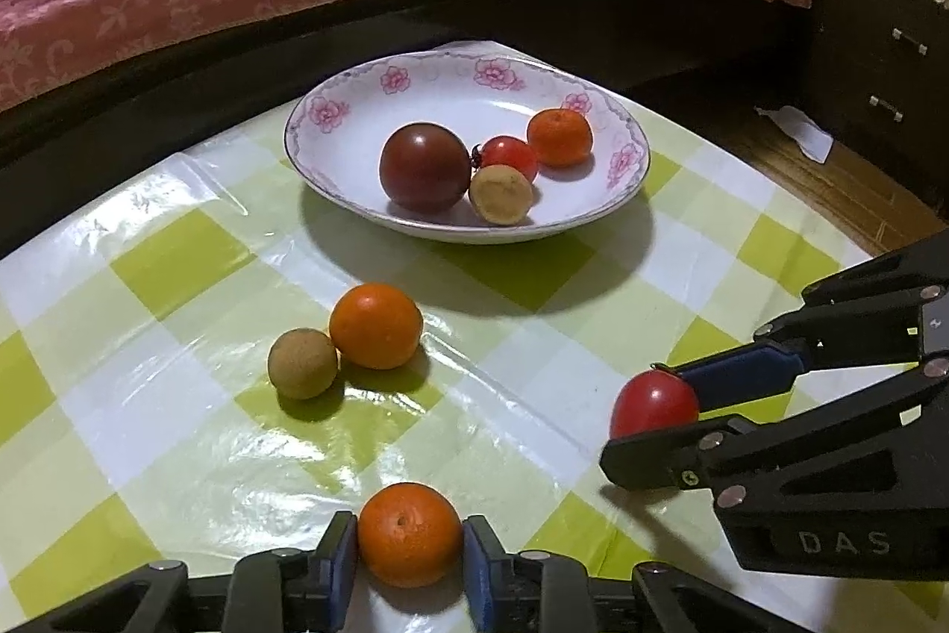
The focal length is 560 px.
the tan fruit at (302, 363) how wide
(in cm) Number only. 2.5
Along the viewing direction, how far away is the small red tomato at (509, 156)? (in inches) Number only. 9.6
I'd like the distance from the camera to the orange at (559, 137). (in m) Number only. 0.254
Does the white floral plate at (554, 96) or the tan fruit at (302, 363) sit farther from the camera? white floral plate
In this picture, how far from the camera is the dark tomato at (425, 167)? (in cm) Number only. 22.3
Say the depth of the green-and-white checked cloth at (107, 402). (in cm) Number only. 19.9
